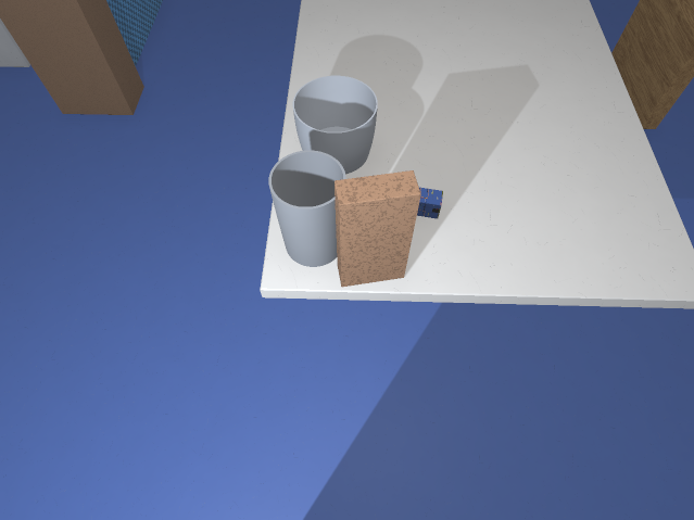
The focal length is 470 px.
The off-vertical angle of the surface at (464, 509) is 90 deg.
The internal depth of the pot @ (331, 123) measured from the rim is 11 centimeters.
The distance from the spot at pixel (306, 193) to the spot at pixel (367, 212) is 19 centimeters.
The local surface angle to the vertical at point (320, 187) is 2 deg.
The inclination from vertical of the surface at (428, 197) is 89 deg.
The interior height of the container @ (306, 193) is 15 centimeters.
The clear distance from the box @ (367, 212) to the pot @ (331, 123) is 18 centimeters.
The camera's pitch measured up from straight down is 32 deg.
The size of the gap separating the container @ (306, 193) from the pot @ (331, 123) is 9 centimeters.
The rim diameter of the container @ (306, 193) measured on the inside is 10 centimeters.
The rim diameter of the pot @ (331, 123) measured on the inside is 14 centimeters.
